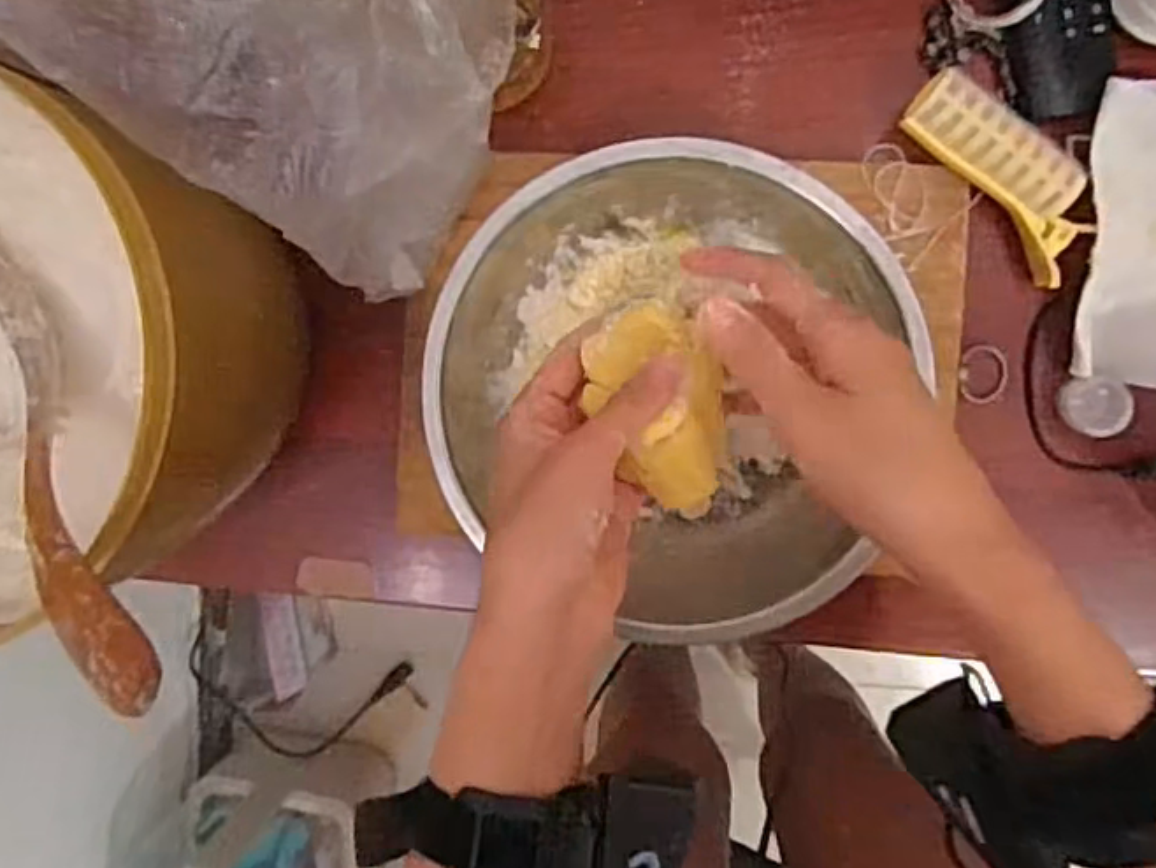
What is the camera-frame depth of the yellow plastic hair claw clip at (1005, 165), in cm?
47.0
